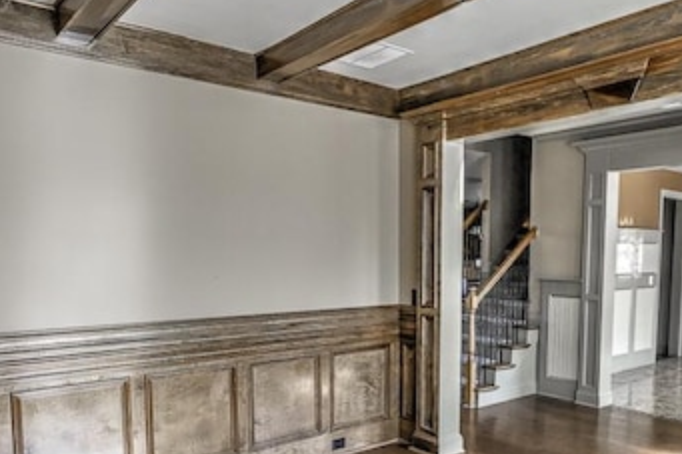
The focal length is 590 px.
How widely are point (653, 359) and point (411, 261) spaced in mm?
4795

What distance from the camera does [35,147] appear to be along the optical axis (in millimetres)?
3055

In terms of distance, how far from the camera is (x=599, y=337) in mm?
5521

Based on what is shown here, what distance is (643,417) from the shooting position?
5.10 meters

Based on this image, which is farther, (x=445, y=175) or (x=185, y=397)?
(x=445, y=175)

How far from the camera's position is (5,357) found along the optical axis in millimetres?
2880

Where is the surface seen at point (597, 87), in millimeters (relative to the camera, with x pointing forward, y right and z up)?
(3420, 1442, 768)

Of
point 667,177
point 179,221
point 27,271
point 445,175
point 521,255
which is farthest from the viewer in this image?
point 667,177

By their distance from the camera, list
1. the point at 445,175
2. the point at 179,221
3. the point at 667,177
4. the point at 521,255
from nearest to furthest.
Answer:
the point at 179,221 < the point at 445,175 < the point at 521,255 < the point at 667,177

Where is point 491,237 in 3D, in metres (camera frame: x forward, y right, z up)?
(6.87, 1.75, -0.14)

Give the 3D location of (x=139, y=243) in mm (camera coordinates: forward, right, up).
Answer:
(3354, -1138, -105)

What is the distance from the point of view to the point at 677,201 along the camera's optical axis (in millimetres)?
8239

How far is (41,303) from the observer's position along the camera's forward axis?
301 centimetres

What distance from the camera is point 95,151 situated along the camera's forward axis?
128 inches

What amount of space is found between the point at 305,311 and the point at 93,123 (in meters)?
1.75

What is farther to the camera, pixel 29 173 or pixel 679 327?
pixel 679 327

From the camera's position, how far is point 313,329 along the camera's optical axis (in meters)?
4.07

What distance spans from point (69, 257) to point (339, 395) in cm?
207

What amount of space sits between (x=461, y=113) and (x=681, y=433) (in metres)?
3.19

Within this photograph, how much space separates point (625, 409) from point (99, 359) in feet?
15.4

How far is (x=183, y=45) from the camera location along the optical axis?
3.54 m

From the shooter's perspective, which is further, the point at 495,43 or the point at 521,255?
the point at 521,255

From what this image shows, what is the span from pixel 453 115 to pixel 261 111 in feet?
4.39
